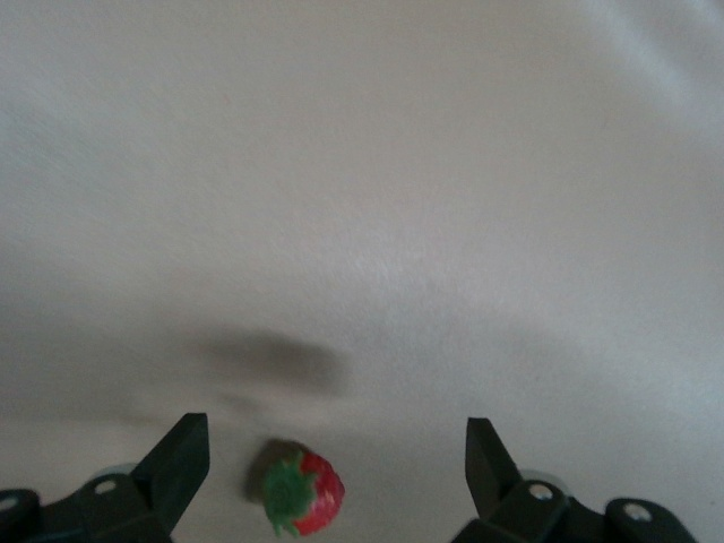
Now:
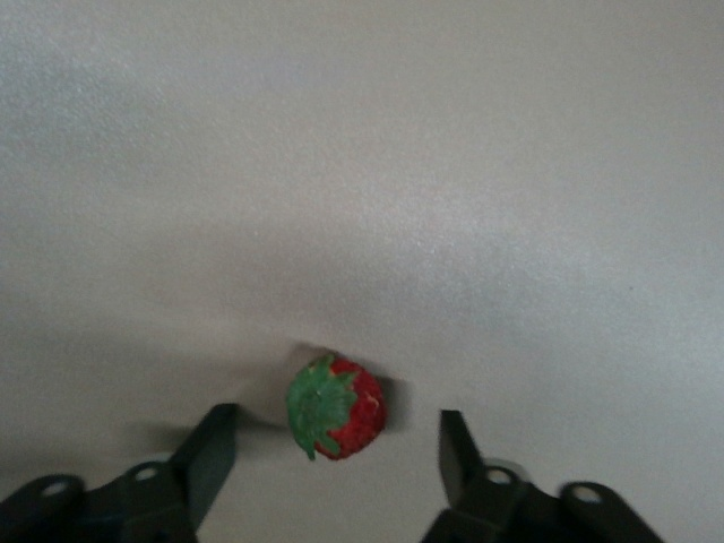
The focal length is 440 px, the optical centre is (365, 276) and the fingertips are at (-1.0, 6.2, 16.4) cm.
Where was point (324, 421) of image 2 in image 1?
[290, 512]
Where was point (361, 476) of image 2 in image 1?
out of view
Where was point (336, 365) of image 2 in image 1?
[304, 465]
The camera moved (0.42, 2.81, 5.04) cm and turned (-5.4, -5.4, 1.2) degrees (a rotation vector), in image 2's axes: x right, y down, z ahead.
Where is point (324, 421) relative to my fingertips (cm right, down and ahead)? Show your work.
Same point in image 1: (290, 512)
Lens distortion: too large to triangulate
Depth ≈ 14.0 cm
Right of the camera = (x - centre x) × depth / focal length = (324 - 365) × 14.0 / 440 = -1.3 cm
Down from the camera = (y - centre y) × depth / focal length = (421 - 276) × 14.0 / 440 = 4.6 cm
Offset = (right, down, depth) - fingertips = (-1.3, 4.6, 14.0) - (-1.0, 6.2, 16.4) = (-0.3, -1.6, -2.4) cm
Between the fingers? maybe
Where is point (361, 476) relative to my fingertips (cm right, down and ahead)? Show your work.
Same point in image 1: out of view, so can't triangulate
Depth ≈ 16.3 cm
Right of the camera = (x - centre x) × depth / focal length = (361 - 365) × 16.3 / 440 = -0.1 cm
Down from the camera = (y - centre y) × depth / focal length = (476 - 276) × 16.3 / 440 = 7.4 cm
Offset = (right, down, depth) - fingertips = (-0.1, 7.4, 16.3) - (-1.0, 6.2, 16.4) = (0.9, 1.2, -0.1) cm
Between the fingers? maybe
